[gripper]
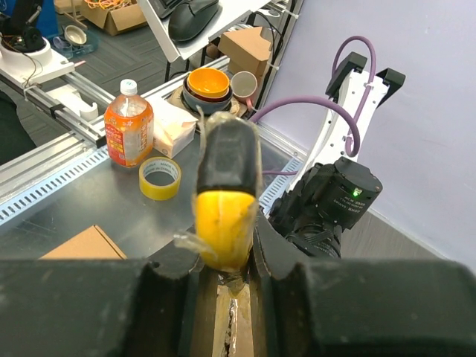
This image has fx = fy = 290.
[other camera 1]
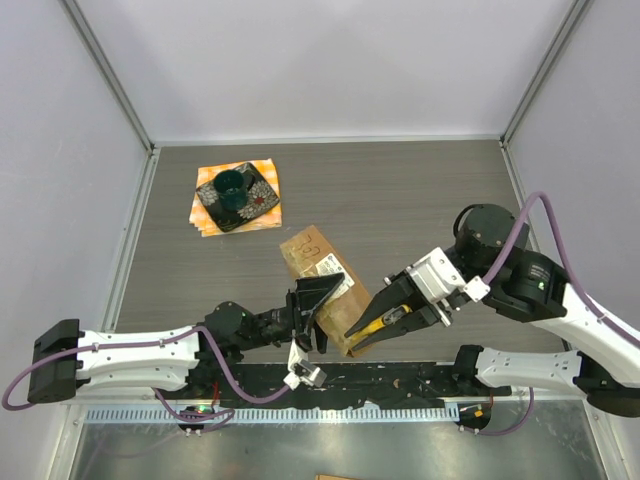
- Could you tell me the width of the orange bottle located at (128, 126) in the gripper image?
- 97 mm
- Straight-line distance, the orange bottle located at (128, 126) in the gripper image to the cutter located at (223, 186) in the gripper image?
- 562 mm
